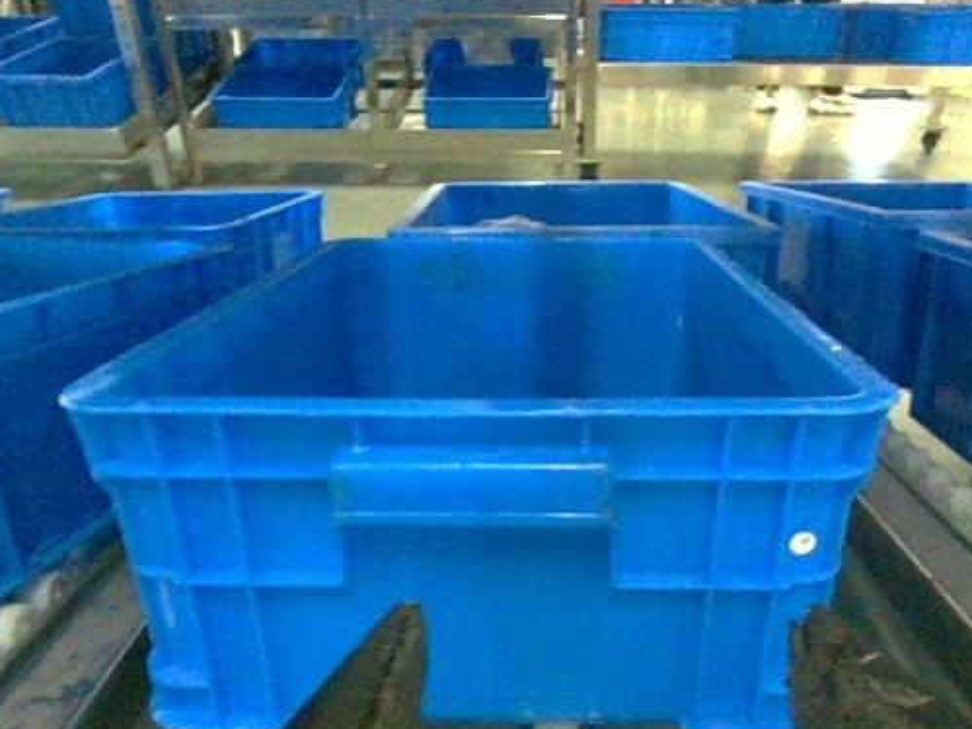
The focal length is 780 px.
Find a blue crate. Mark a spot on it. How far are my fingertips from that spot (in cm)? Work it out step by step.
Where the fingertips would meet: at (597, 633), depth ~ 10.1 cm
Blue crate: at (476, 501), depth ~ 28.1 cm
Forward = object depth - fingertip depth = 28.1 - 10.1 = 18.0 cm
Right of the fingertips ~ -2.8 cm
Down from the fingertips ~ -0.7 cm
Total distance = sqrt(forward**2 + right**2 + down**2) = sqrt(18.0**2 + (-2.8)**2 + (-0.7)**2) = 18.2 cm
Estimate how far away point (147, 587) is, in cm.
32.1
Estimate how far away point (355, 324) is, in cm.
67.7
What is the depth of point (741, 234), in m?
0.694
